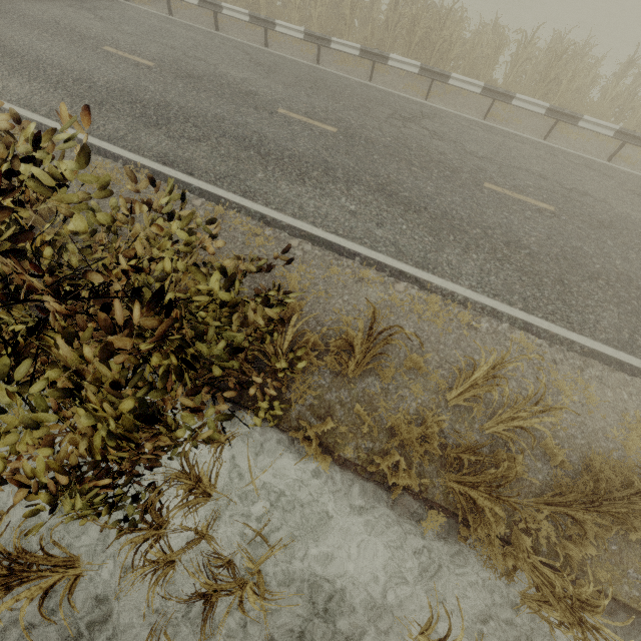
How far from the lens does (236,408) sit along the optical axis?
16.5ft

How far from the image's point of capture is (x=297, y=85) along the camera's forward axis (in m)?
9.77

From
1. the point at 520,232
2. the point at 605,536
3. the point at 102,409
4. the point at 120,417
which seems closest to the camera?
the point at 102,409

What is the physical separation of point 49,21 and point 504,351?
16.0 m

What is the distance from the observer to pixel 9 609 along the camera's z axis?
3289mm

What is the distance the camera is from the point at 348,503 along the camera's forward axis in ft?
15.3

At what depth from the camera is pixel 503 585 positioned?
4.33m

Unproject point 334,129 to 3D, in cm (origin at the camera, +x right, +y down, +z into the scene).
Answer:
(36, -513, 862)

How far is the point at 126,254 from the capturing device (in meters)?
2.29

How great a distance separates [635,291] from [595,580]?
5565 mm

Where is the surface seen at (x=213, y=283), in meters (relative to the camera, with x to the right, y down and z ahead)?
(-0.92, -0.31, 2.76)

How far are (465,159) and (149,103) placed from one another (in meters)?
8.43

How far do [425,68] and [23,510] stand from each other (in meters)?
13.8

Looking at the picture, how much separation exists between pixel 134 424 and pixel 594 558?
603 cm

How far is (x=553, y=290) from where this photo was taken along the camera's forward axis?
6.51 metres

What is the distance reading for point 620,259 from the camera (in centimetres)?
717

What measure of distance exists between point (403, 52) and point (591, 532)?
550 inches

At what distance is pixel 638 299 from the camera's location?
6613mm

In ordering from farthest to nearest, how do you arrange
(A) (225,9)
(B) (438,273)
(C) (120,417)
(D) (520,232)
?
(A) (225,9)
(D) (520,232)
(B) (438,273)
(C) (120,417)

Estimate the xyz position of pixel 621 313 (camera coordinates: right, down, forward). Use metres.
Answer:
(5.99, -0.13, 6.38)

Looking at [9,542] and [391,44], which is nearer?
[9,542]

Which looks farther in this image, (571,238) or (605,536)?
(571,238)

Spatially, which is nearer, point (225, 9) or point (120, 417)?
point (120, 417)
